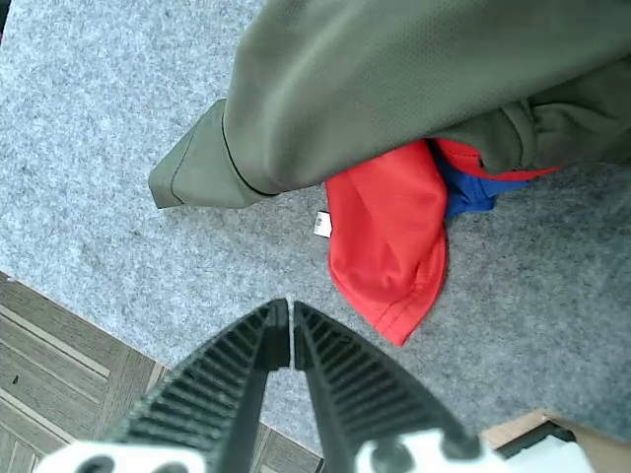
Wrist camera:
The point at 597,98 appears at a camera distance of 16.5 cm.
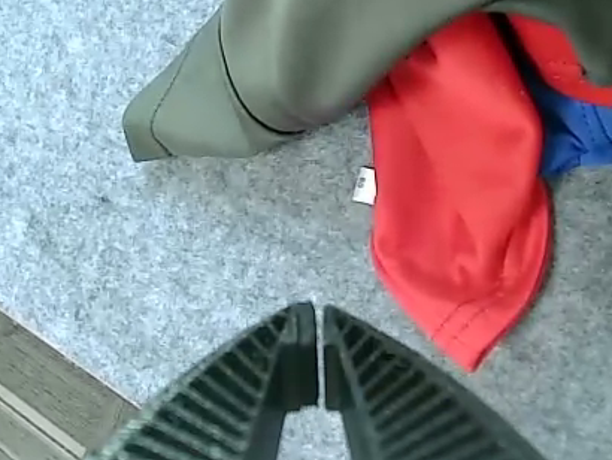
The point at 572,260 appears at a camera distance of 22.9 cm.
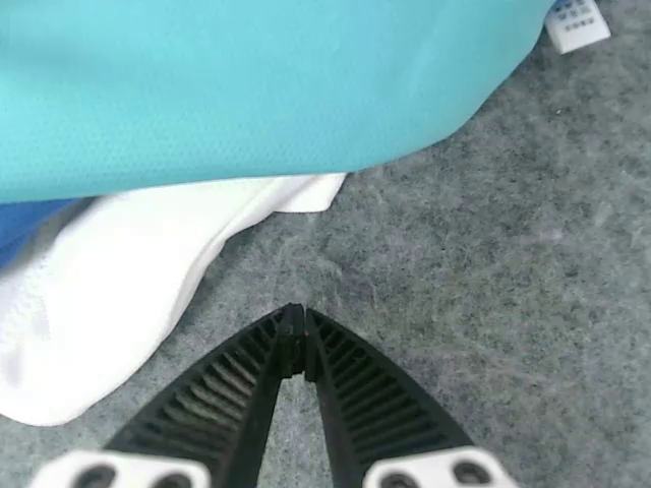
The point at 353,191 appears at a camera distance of 13.4 cm.
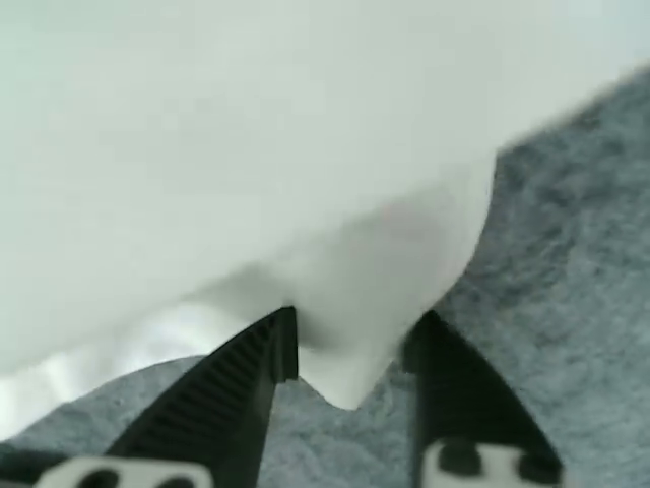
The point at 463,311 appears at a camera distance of 13.1 cm.
